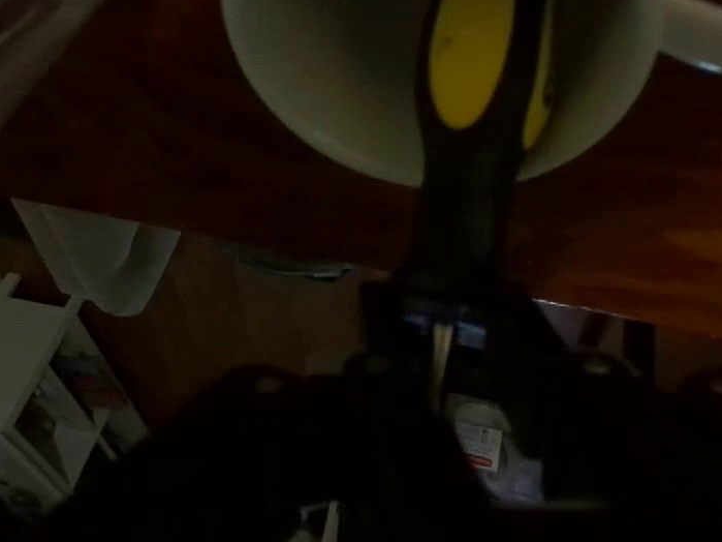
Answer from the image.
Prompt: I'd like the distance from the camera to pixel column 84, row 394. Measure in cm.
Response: 281.7 centimetres

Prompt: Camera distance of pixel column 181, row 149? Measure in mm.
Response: 338 millimetres

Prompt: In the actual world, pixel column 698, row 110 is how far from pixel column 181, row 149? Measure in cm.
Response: 20.9 centimetres

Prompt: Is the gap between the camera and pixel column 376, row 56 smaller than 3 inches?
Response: no

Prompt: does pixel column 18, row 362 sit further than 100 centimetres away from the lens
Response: yes

